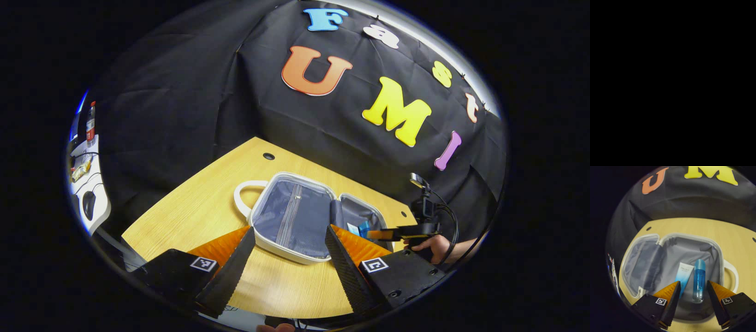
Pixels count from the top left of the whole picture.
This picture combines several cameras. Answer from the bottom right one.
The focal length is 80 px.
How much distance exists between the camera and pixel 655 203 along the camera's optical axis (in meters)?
0.516

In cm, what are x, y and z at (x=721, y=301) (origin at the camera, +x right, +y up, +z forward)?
(4.9, -6.6, 5.1)

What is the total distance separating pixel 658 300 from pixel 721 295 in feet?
0.265

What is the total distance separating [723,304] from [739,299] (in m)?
0.022

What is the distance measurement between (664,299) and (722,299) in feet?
0.221

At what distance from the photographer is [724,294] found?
6.6cm

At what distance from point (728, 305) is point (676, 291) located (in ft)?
0.273

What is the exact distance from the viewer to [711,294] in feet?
0.264

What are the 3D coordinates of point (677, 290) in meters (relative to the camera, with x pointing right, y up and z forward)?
(0.004, -0.080, 0.113)

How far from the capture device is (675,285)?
0.410 ft

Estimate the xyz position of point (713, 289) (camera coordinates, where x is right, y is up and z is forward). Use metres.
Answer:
(0.059, -0.070, 0.088)

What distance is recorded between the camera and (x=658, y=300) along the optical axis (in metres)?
0.067

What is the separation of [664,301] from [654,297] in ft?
0.054

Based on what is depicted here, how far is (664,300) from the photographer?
68 mm

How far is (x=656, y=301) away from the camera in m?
0.063

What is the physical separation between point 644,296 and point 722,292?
0.106 meters

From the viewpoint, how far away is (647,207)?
1.773 feet

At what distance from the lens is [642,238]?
36.3cm
